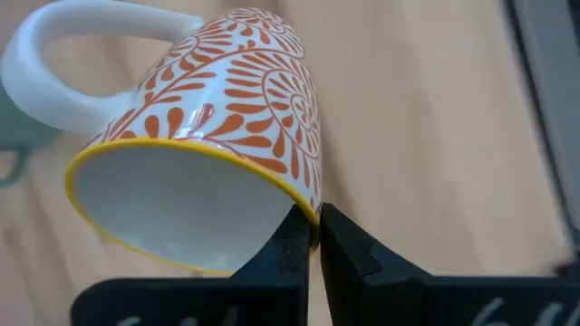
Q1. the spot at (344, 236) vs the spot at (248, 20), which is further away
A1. The spot at (248, 20)

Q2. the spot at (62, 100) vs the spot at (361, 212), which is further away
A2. The spot at (361, 212)

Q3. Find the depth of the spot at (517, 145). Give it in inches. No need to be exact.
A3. 12in

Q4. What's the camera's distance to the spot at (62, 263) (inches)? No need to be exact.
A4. 12in

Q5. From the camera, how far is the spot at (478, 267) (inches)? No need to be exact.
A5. 12in

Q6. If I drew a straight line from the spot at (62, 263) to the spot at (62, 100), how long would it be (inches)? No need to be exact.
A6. 12in

